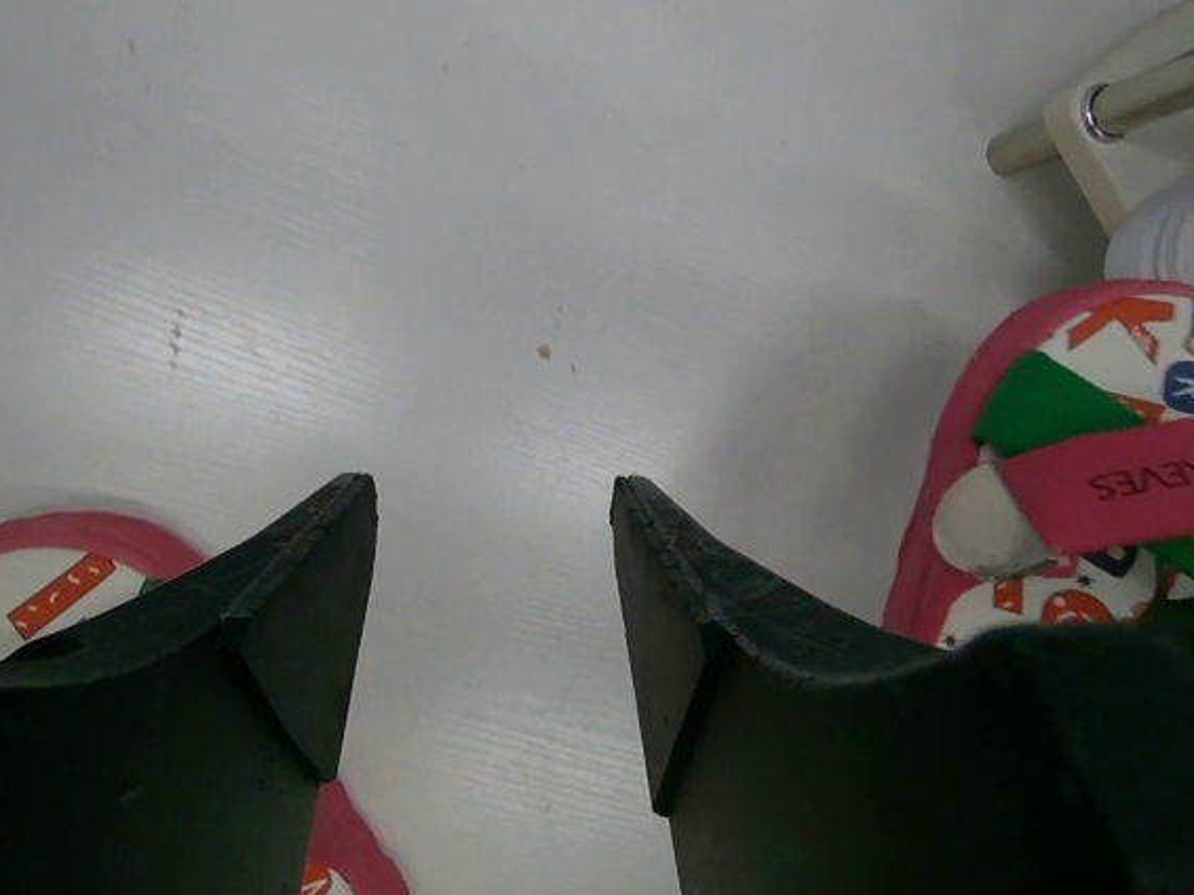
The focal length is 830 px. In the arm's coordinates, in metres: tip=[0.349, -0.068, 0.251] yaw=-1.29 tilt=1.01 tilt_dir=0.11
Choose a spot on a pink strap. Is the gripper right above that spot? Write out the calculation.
Pink strap: at (1117, 488)
Going straight down, the gripper lands at: (379, 485)
Offset right in the image ≈ 0.238 m
Offset up in the image ≈ -0.002 m
Image right, in the arm's axes = (cos(yaw), sin(yaw)) = (cos(-1.29), sin(-1.29)) = (0.277, -0.961)
Image up, in the arm's axes = (-sin(yaw), cos(yaw)) = (0.961, 0.277)
Move = offset right × image right + offset up × image up = 0.238 × (0.277, -0.961) + (-0.002) × (0.961, 0.277) = (0.064, -0.229) m
New position = tip + move = (0.349, -0.068) + (0.064, -0.229) = (0.413, -0.297) m
Distance to move = √(0.064² + (-0.229)²) = 0.238 m
Lined up (within 0.02 m)? 0.238 ≥ 0.02, so no
